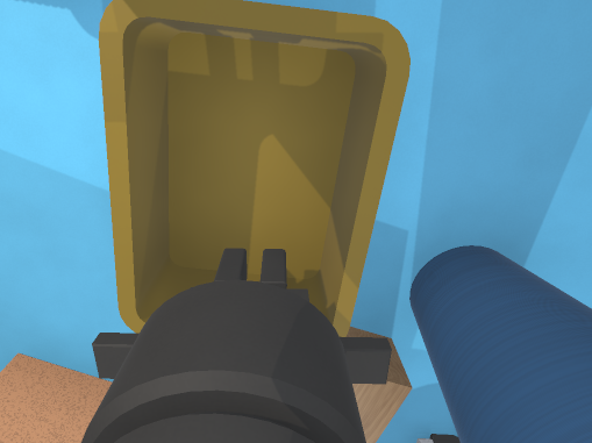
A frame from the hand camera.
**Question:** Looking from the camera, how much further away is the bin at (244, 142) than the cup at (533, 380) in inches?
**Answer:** 2.1

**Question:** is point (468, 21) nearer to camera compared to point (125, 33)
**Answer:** no

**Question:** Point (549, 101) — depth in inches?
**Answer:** 6.6

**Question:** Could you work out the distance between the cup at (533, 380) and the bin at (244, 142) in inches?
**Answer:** 5.4

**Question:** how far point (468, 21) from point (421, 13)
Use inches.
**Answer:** 0.8

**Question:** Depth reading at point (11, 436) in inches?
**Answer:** 6.8

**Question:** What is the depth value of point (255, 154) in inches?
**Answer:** 6.6

